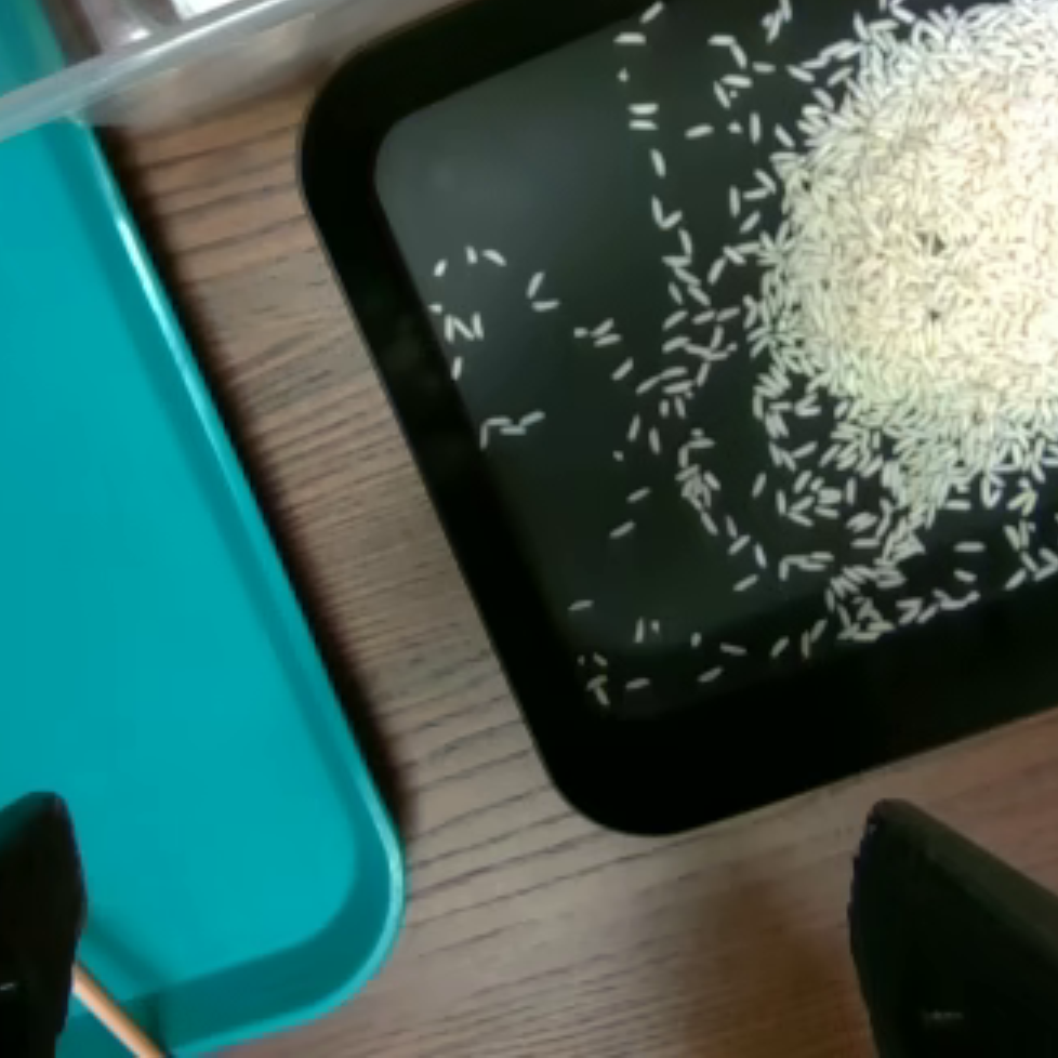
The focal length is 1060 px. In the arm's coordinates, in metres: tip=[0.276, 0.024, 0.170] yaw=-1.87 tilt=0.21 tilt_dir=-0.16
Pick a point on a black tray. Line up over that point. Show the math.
Black tray: pixel (459, 131)
Where the gripper would land: (485, 453)
Offset right in the image ≈ -0.006 m
Offset up in the image ≈ 0.078 m
Image right, in the arm's axes = (cos(yaw), sin(yaw)) = (cos(-1.87), sin(-1.87)) = (-0.295, -0.956)
Image up, in the arm's axes = (-sin(yaw), cos(yaw)) = (0.956, -0.295)
Move = offset right × image right + offset up × image up = -0.006 × (-0.295, -0.956) + 0.078 × (0.956, -0.295) = (0.076, -0.017) m
Goal = tip + move = (0.276, 0.024) + (0.076, -0.017) = (0.352, 0.007) m
Length of the move = √(0.076² + (-0.017)²) = 0.078 m
Already lined up (within 0.02 m)? 0.078 ≥ 0.02, so no
